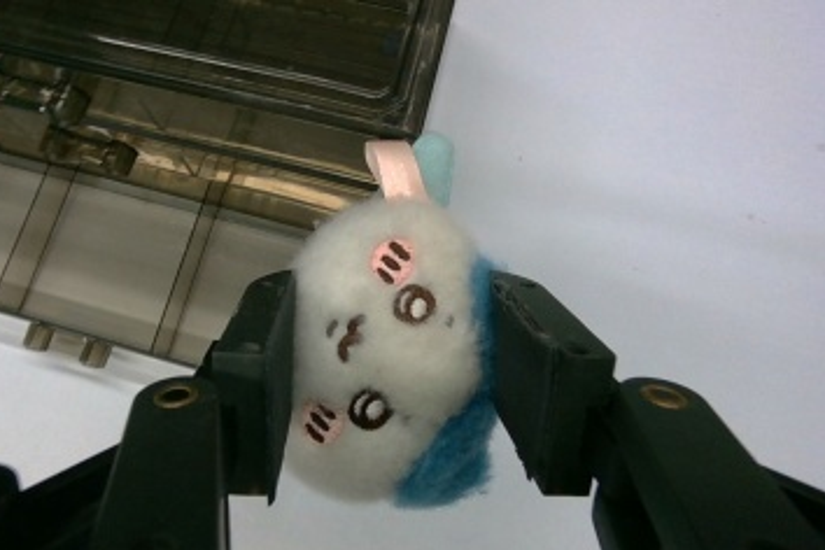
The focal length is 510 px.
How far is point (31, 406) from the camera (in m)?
0.212
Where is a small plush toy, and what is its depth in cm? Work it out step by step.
Location: (392, 413)
Edge pixels: (297, 316), (488, 324)
Span in pixels = √((488 - 297)² + (324 - 316)²) = 191 px
Physical span ≈ 3.3 cm
Depth = focal length × physical span / span in pixels = 510 × 3.3 / 191 = 8.8 cm
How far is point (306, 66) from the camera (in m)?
0.128
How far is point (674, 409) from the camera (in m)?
0.064
